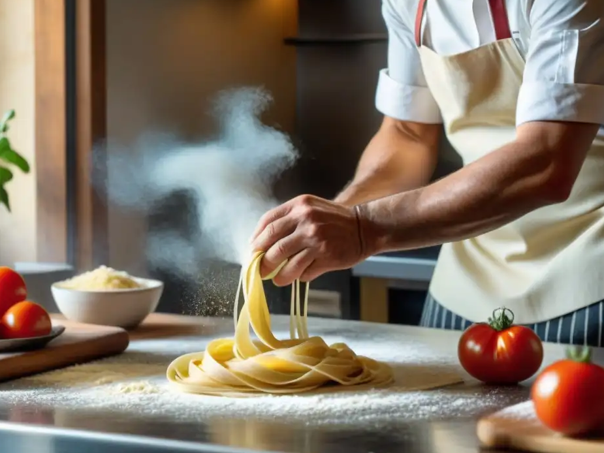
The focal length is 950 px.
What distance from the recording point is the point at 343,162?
10.4 feet

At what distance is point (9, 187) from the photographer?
9.04 ft

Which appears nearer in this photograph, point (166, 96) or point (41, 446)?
point (41, 446)

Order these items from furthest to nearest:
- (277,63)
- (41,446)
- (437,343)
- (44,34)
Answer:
(277,63) → (44,34) → (437,343) → (41,446)

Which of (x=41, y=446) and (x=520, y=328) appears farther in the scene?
(x=520, y=328)

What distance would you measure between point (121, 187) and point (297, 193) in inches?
26.1

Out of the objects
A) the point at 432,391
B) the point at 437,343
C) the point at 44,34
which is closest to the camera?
the point at 432,391

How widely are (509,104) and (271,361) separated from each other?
726 mm

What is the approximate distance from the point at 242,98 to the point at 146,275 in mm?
661

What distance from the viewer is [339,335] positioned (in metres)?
1.80

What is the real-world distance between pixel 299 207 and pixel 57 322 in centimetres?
60

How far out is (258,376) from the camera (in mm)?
1322

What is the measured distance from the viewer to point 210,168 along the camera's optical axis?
3.02m

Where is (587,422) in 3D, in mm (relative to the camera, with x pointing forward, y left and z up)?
(1003, -302, -208)

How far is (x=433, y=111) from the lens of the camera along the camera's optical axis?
6.45 feet

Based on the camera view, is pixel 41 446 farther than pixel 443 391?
No

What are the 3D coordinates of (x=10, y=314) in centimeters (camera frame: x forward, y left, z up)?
(147, 45, -14)

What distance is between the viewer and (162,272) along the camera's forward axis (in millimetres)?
2980

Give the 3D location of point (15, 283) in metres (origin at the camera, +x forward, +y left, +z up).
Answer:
(1.55, 0.47, -0.09)

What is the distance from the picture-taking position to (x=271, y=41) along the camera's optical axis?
3160 mm

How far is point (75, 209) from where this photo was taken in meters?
2.74

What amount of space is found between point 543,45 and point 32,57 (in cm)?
169

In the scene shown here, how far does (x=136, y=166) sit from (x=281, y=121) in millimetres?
560
